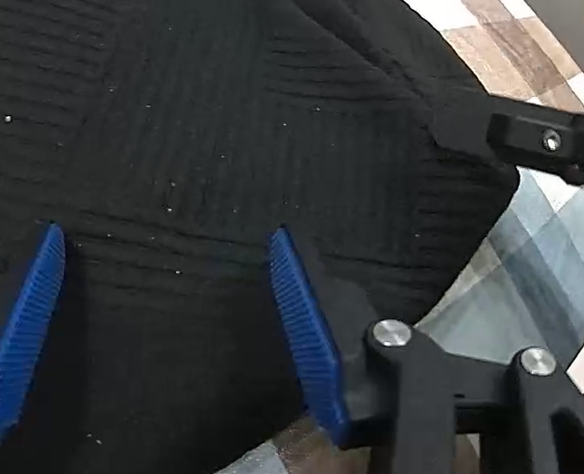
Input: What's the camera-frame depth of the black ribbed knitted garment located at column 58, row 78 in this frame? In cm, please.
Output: ~14.2 centimetres.
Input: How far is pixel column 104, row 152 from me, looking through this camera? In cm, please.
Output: ~14.2 centimetres.
